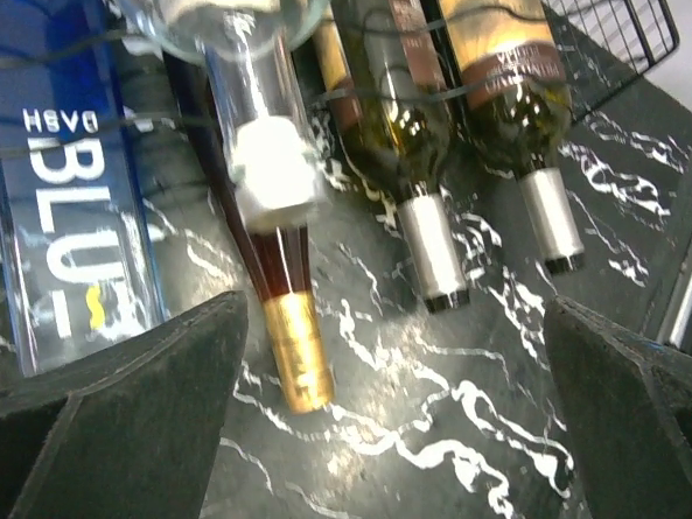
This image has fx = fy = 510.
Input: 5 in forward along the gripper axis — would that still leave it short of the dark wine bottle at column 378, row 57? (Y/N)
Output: Y
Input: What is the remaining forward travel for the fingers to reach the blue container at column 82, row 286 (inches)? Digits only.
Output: 1.9
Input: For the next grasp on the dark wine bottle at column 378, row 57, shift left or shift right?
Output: left
